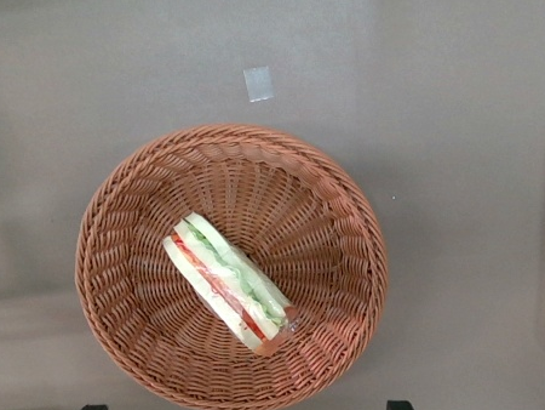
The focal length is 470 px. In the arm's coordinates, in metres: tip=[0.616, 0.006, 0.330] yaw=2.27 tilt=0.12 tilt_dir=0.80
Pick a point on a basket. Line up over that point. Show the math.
Basket: at (274, 194)
Going straight down, the gripper lands at: (261, 198)
Offset right in the image: about 0.013 m
Offset up in the image: about 0.003 m
Image right, in the arm's axes = (cos(yaw), sin(yaw)) = (cos(2.27), sin(2.27)) = (-0.644, 0.765)
Image up, in the arm's axes = (-sin(yaw), cos(yaw)) = (-0.765, -0.644)
Move = offset right * image right + offset up * image up = 0.013 * (-0.644, 0.765) + 0.003 * (-0.765, -0.644) = (-0.011, 0.008) m
Goal = tip + move = (0.616, 0.006) + (-0.011, 0.008) = (0.605, 0.014) m
Distance to move = sqrt((-0.011)^2 + 0.008^2) = 0.014 m
Lined up before the move (within 0.02 m)? 0.014 < 0.02, so yes
